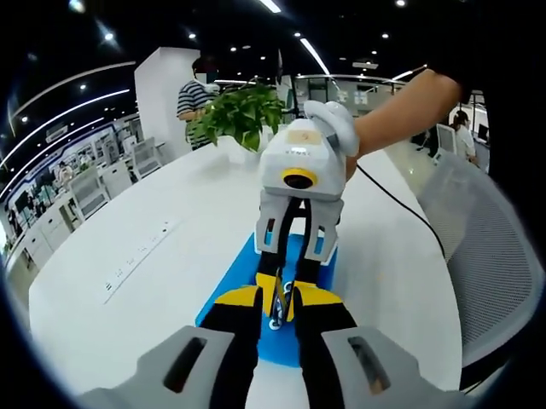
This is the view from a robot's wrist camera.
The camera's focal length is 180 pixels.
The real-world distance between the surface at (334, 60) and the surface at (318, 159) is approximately 580 centimeters.
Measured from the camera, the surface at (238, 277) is 22 centimeters away.
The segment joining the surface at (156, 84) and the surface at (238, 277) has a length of 353 centimeters.
